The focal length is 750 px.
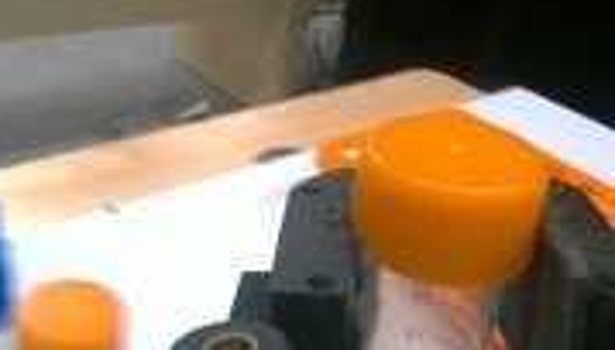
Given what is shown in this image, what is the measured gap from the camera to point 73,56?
2.365 meters

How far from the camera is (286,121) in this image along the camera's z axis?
1.929 feet

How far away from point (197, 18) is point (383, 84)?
1206mm

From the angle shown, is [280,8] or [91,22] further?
[280,8]

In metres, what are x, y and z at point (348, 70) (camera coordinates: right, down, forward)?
(0.089, -0.218, 1.584)

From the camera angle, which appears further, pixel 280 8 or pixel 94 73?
pixel 94 73

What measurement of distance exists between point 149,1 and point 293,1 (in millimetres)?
371

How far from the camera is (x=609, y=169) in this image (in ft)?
1.748

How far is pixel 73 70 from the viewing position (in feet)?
7.487

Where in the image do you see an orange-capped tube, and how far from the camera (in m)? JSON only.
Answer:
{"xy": [73, 331], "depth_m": 0.141}

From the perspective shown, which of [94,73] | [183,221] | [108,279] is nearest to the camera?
[108,279]

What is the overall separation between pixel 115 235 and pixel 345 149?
130 millimetres

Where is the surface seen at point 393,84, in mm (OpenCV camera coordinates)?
(79, -83, 687)

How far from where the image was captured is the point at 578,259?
76 mm

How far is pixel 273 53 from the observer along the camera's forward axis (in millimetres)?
1981

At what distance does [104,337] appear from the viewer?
142 millimetres

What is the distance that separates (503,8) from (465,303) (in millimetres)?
1391

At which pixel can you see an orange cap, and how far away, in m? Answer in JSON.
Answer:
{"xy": [451, 200], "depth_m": 0.080}

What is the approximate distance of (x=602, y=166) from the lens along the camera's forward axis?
0.535 metres
